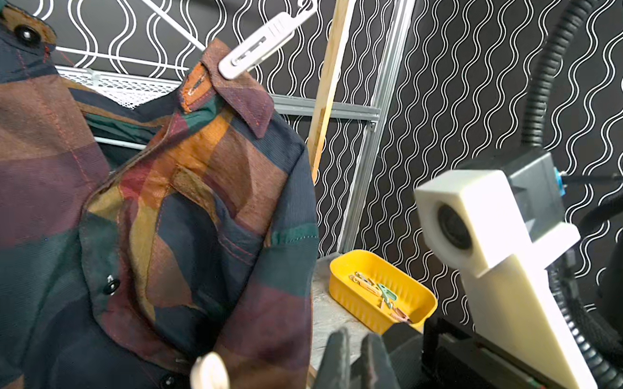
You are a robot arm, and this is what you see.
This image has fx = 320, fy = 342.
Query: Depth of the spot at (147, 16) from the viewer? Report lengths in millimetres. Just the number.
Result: 445
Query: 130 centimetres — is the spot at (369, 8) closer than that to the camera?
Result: yes
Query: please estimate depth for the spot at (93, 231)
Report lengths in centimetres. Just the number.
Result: 25.4
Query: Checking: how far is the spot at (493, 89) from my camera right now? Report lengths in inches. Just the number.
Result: 24.6
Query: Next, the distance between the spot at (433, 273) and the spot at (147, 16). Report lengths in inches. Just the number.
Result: 29.7
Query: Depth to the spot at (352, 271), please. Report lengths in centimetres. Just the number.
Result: 83.1
